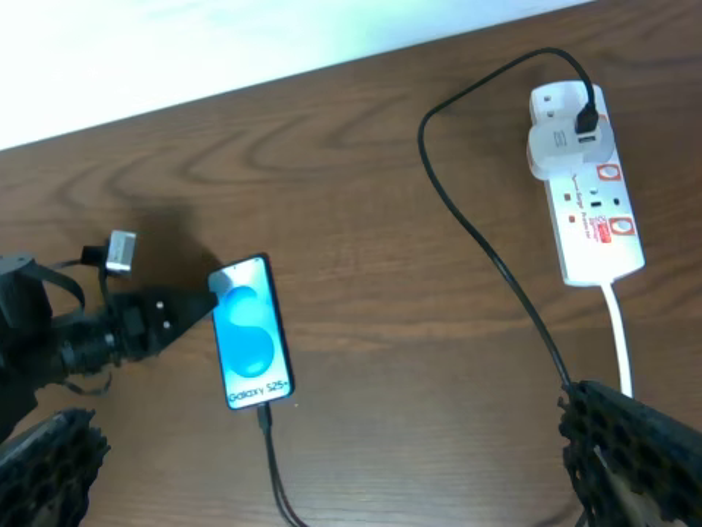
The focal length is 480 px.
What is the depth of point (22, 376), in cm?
39.8
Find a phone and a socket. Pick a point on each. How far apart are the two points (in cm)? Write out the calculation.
Phone: at (249, 327), depth ≈ 52.2 cm
Socket: at (593, 220), depth ≈ 43.2 cm
Difference in the image plane ≈ 34.4 cm
Depth difference = 52.2 - 43.2 = 9.0 cm
Total distance = sqrt(difference in the image plane^2 + depth difference^2) = sqrt(34.4^2 + 9.0^2) = 35.6 cm
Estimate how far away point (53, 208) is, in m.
0.665
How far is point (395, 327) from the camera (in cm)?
48.4
